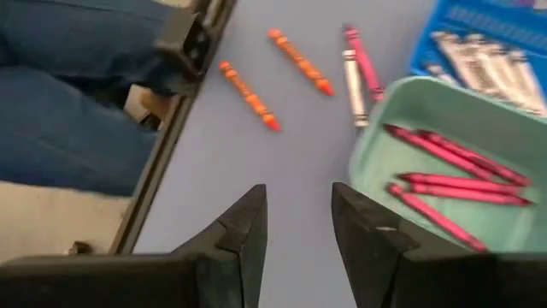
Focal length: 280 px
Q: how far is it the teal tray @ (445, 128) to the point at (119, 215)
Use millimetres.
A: 1178
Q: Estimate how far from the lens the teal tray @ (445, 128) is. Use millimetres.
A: 232
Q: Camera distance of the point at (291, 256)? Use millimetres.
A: 235
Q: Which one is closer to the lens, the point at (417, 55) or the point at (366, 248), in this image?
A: point at (366, 248)
